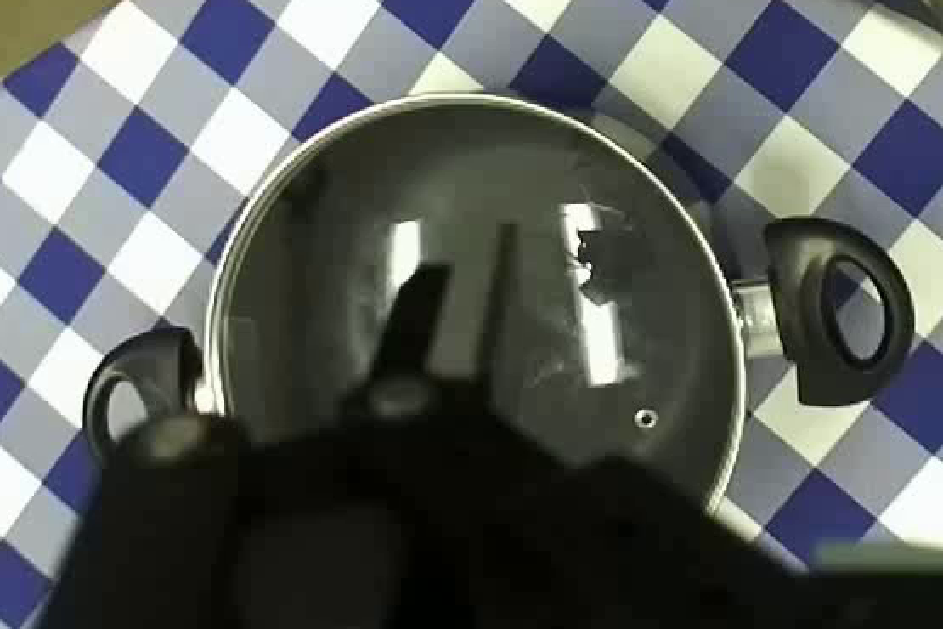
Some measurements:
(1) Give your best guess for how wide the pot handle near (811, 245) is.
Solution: About 0.056 meters.
